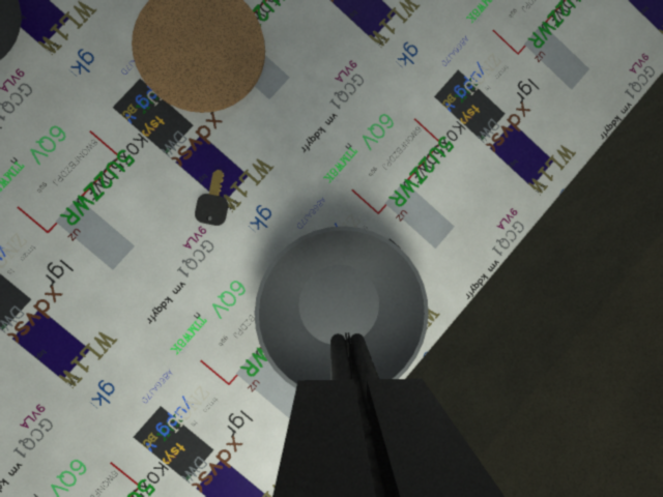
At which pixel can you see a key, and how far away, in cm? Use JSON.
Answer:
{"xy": [212, 203], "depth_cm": 22.4}

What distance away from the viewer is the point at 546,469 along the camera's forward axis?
291mm

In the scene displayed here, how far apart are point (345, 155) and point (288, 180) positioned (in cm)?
5.2

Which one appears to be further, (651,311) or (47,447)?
(651,311)

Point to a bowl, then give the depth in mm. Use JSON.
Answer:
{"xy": [340, 299], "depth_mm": 229}

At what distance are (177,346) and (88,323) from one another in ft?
0.23

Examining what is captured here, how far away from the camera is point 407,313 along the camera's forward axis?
215mm

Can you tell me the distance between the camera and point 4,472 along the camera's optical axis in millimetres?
217

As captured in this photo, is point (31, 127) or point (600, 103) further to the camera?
point (600, 103)

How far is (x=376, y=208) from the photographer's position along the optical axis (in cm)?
23.5

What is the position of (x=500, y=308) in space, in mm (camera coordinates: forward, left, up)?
(522, -317, -111)

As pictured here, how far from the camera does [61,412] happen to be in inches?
8.65

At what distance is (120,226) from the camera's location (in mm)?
223

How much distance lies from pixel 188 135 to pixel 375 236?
0.17 m

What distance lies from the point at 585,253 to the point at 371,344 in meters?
0.45

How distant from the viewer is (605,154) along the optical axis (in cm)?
59.9

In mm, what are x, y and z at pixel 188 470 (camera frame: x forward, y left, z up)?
(225, 116, -179)

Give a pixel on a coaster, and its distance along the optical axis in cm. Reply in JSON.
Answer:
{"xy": [199, 52], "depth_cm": 22.4}

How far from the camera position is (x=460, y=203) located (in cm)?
24.0
